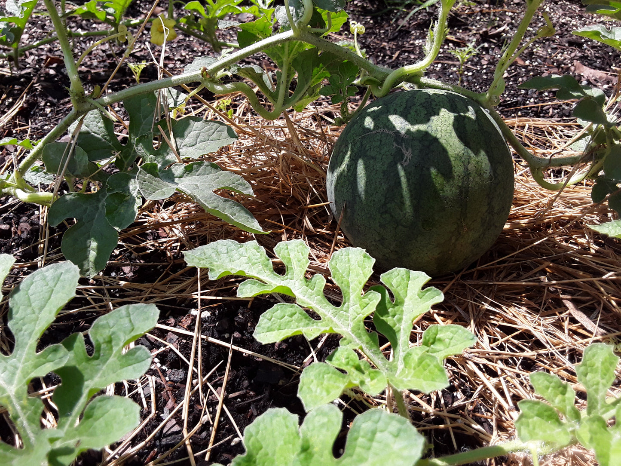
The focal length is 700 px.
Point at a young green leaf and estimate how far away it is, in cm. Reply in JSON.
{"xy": [341, 317], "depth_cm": 53.7}
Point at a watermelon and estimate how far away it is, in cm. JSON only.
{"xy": [421, 180], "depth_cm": 59.6}
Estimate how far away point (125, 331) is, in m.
0.480
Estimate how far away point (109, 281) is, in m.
0.664
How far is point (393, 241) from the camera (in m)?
0.618
